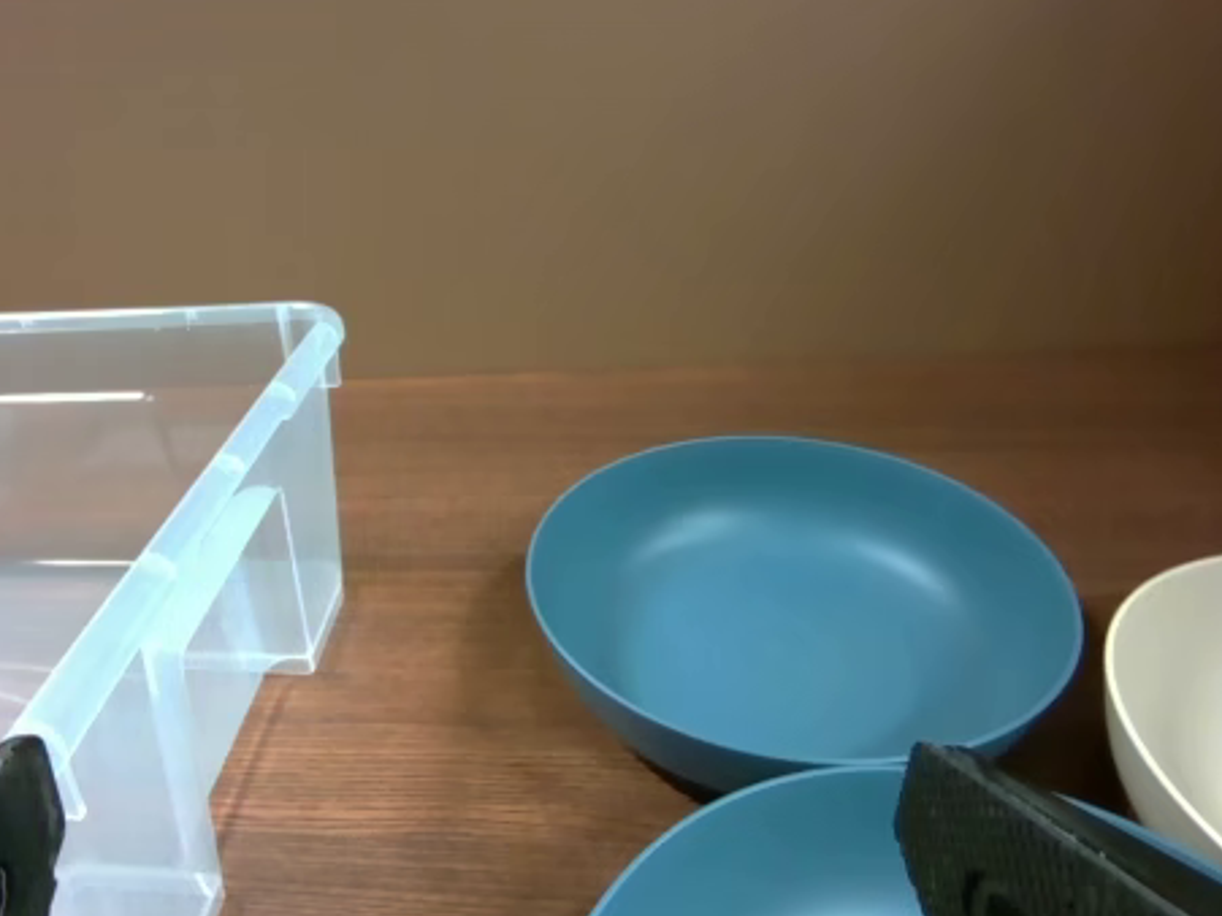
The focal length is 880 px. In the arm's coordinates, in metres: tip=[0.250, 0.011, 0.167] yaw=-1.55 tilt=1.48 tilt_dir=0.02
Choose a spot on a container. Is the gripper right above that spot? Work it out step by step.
Container: pixel (79, 459)
Spot straight below the gripper: below the image
Offset right in the image ≈ -0.209 m
Offset up in the image ≈ 0.295 m
Image right, in the arm's axes = (cos(yaw), sin(yaw)) = (cos(-1.55), sin(-1.55)) = (0.021, -1.000)
Image up, in the arm's axes = (-sin(yaw), cos(yaw)) = (1.000, 0.021)
Move = offset right · image right + offset up · image up = -0.209 · (0.021, -1.000) + 0.295 · (1.000, 0.021) = (0.291, 0.215) m
New position = tip + move = (0.250, 0.011) + (0.291, 0.215) = (0.541, 0.226) m
Length of the move = √(0.291² + 0.215²) = 0.362 m
Lined up (within 0.02 m)? 0.362 ≥ 0.02, so no
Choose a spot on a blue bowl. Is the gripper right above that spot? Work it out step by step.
Blue bowl: pixel (808, 611)
Spot straight below the gripper: below the image
Offset right in the image ≈ 0.122 m
Offset up in the image ≈ 0.235 m
Image right, in the arm's axes = (cos(yaw), sin(yaw)) = (cos(-1.55), sin(-1.55)) = (0.021, -1.000)
Image up, in the arm's axes = (-sin(yaw), cos(yaw)) = (1.000, 0.021)
Move = offset right · image right + offset up · image up = 0.122 · (0.021, -1.000) + 0.235 · (1.000, 0.021) = (0.238, -0.117) m
New position = tip + move = (0.250, 0.011) + (0.238, -0.117) = (0.488, -0.106) m
Length of the move = √(0.238² + (-0.117)²) = 0.265 m
Lined up (within 0.02 m)? 0.265 ≥ 0.02, so no
